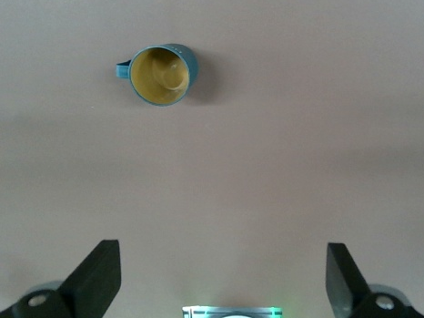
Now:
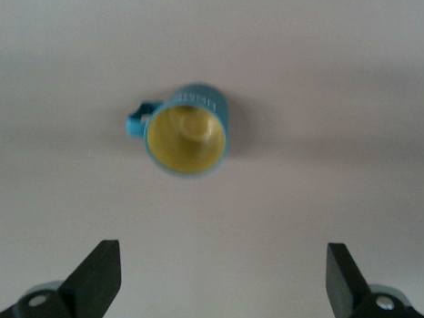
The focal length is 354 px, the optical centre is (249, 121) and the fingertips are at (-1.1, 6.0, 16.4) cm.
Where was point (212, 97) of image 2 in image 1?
[181, 49]
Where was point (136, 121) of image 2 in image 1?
[123, 67]
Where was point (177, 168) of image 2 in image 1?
[156, 101]
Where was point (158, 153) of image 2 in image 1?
[139, 87]
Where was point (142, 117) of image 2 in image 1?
[128, 64]
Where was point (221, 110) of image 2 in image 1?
[188, 57]
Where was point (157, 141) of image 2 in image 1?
[138, 78]
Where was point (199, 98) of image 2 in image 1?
[169, 46]
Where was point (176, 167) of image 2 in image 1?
[155, 101]
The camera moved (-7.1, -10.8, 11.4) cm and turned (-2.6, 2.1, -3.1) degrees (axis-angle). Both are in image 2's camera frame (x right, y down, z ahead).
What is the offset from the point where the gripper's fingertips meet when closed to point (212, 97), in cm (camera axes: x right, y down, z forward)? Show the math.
Match in image 1: (181, 49)
Lens distortion: small
With the camera's turn undone = (181, 49) rotated by (2.6, -2.1, 3.1) degrees = (171, 27)
Parallax in y = 27 − 97 = -70 px
Pixels from centre = 27 − 121 = -94 px
Depth = (focal length × move down − pixels from centre × move ahead) / parallax = (354 × (-10.8) − (-94) × 11.4) / (-70) = (-3823.2 − (-1071.6)) / (-70) = -2751.6 / (-70) = 39.3 cm
Right of the camera = (x − centre x) × depth / focal length = (212 − 249) × 39.3 / 354 = -4.1 cm
Down from the camera = (y − centre y) × depth / focal length = (97 − 121) × 39.3 / 354 = -2.7 cm
Offset = (right, down, depth) − fingertips = (-4.1, -2.7, 39.3) − (-1.1, 6.0, 16.4) = (-3.0, -8.7, 22.9) cm
Would the fingertips close on that exact spot? no
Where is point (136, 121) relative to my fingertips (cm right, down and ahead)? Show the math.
Match in image 1: (123, 67)
Lens distortion: small
With the camera's turn undone = (123, 67) rotated by (2.6, -2.1, 3.1) degrees = (111, 42)
Parallax in y = 42 − 121 = -79 px
Pixels from centre = 42 − 121 = -79 px
Depth = (focal length × move down − pixels from centre × move ahead) / parallax = (354 × (-10.8) − (-79) × 11.4) / (-79) = (-3823.2 − (-900.6)) / (-79) = -2922.6 / (-79) = 37.0 cm
Right of the camera ≈ -12.0 cm
Down from the camera ≈ 0.0 cm
Offset = (right, down, depth) − fingertips = (-12.0, 0.0, 37.0) − (-1.1, 6.0, 16.4) = (-10.9, -6.0, 20.6) cm
Would the fingertips close on that exact spot? no
